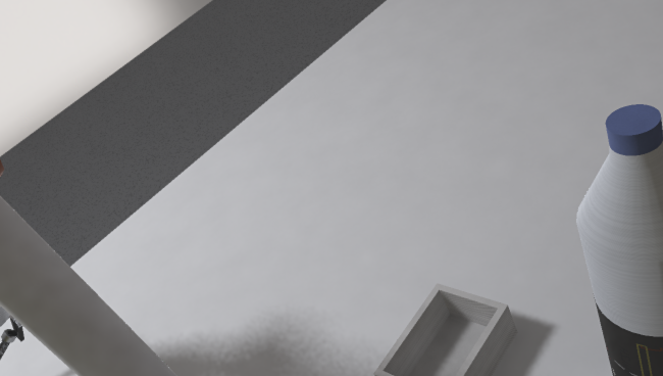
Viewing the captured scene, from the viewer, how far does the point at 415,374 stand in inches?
27.15

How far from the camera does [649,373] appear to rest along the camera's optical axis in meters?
0.486

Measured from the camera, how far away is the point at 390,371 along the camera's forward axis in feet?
2.184

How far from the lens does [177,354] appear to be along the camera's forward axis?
86.3 cm

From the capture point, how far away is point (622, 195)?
40.8 centimetres

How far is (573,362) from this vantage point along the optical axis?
63.5cm

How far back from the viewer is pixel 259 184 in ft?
3.628

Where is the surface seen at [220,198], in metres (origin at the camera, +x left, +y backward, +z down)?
(0.194, -1.121, 0.019)

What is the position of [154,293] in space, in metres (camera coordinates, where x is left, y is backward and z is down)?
(0.275, -0.987, 0.164)

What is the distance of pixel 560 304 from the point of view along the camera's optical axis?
2.264 ft

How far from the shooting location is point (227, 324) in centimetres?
86.9

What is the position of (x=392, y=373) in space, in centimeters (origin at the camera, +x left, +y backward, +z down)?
(-6.3, -66.9, 19.2)

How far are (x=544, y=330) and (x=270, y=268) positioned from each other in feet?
1.304
